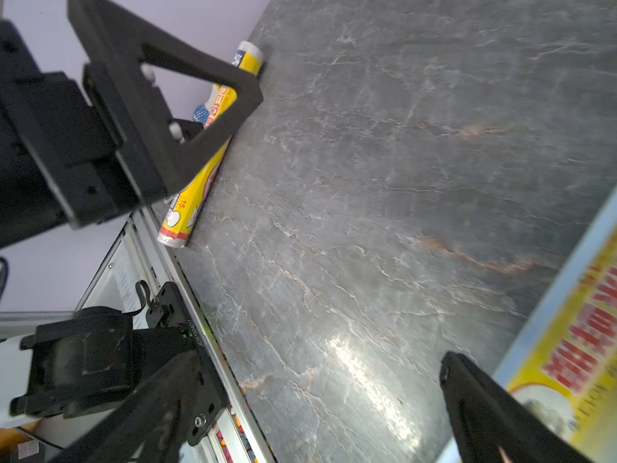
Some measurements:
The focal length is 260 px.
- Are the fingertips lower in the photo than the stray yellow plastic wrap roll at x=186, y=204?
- yes
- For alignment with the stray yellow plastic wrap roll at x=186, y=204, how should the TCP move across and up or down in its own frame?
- left by 7.4 in and down by 2.3 in
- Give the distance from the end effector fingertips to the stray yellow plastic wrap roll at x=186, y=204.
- 13.7 in
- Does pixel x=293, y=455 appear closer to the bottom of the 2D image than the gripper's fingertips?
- yes
